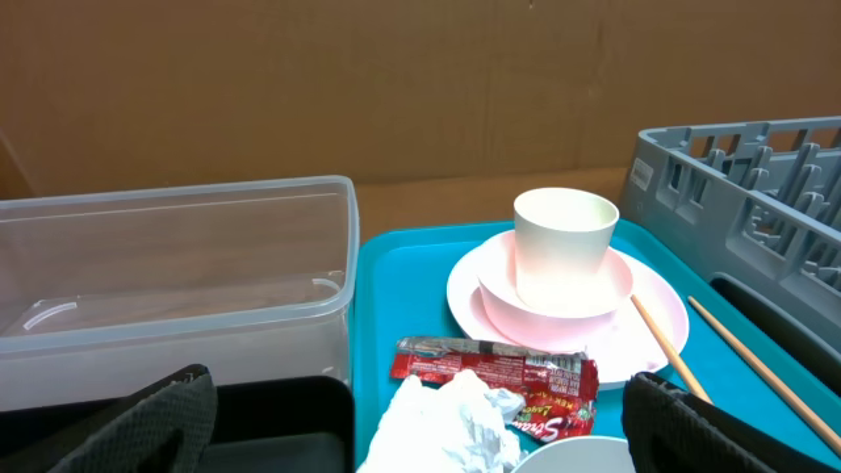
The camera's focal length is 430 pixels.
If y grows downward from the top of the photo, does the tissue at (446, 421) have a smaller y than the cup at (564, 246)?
no
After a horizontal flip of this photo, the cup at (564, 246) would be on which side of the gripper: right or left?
left
